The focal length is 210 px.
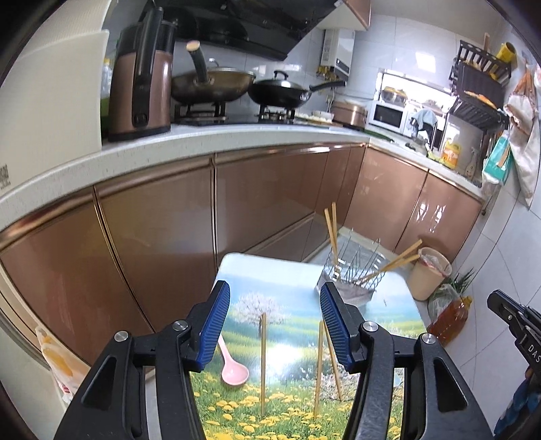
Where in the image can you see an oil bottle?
[449, 321]

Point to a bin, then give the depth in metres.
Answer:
[429, 274], 0.979 metres

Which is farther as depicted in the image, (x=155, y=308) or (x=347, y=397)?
(x=155, y=308)

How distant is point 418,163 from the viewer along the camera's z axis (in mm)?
1028

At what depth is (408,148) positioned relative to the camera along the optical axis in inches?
54.47

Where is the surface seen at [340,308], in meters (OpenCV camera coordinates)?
(0.031, 0.036, 0.090)

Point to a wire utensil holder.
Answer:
(351, 274)

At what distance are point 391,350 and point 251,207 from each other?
0.568 m

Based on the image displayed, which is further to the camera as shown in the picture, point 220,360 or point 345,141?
point 345,141

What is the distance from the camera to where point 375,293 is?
0.542 metres

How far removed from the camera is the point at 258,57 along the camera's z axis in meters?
0.883

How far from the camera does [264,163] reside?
0.554 metres

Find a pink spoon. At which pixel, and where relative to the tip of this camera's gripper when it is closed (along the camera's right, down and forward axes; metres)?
[233, 370], offset (-0.075, 0.223, 0.185)

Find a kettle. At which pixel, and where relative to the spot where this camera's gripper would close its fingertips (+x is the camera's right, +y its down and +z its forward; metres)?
(142,74), offset (-0.216, -0.289, 0.084)

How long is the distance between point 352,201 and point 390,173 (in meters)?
0.367

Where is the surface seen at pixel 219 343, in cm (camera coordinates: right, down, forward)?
(-11.0, 22.5, 36.1)

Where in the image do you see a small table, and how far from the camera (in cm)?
(270, 281), 54.4 cm

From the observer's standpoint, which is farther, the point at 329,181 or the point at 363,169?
the point at 363,169

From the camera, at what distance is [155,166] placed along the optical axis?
32.3 centimetres

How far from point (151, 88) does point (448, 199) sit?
1497 mm

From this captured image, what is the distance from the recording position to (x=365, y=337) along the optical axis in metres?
0.071

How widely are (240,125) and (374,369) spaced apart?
0.561 meters

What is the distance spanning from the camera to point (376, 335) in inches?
2.69
